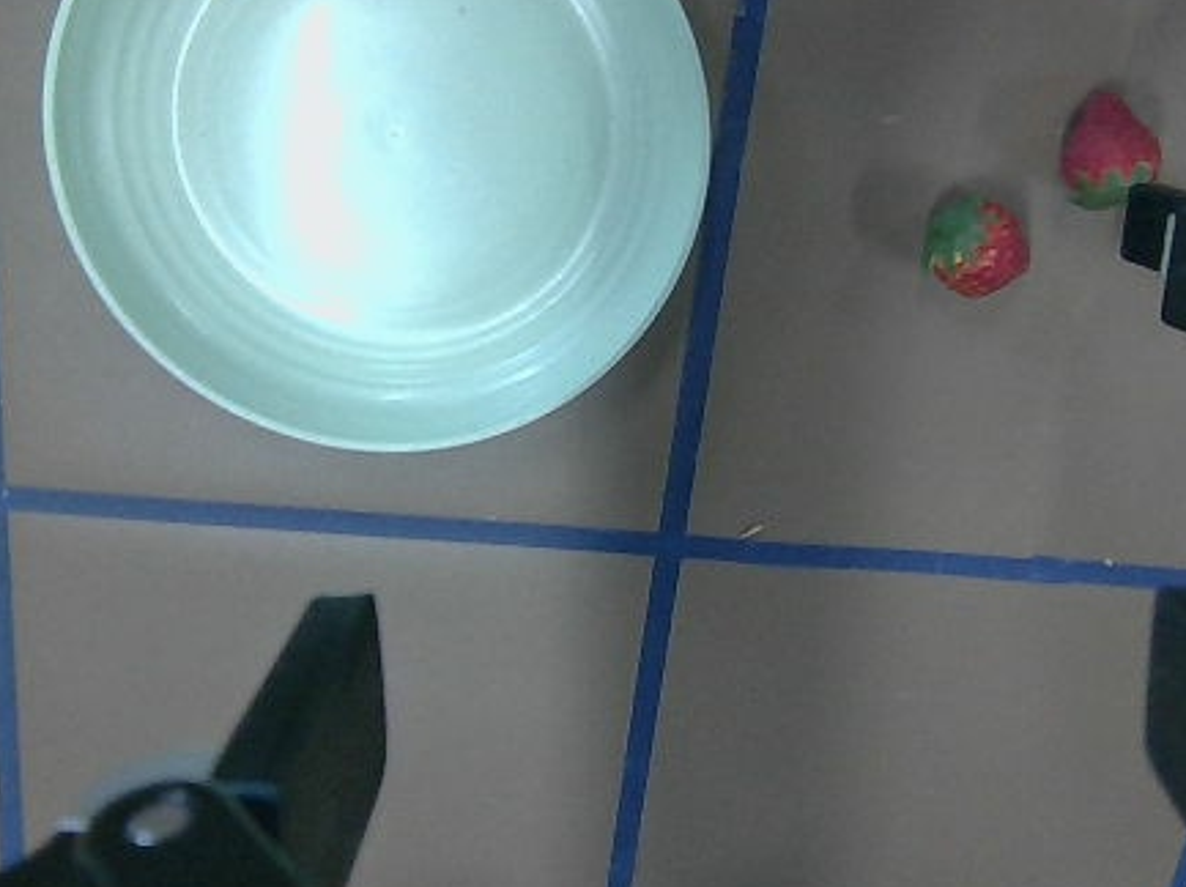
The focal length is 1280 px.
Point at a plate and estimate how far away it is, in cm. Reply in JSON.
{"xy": [379, 127], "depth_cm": 40.1}
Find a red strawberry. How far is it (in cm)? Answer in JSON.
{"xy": [1107, 146], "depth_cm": 40.2}
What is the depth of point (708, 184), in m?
0.420
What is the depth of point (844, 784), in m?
0.514
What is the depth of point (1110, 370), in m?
0.455
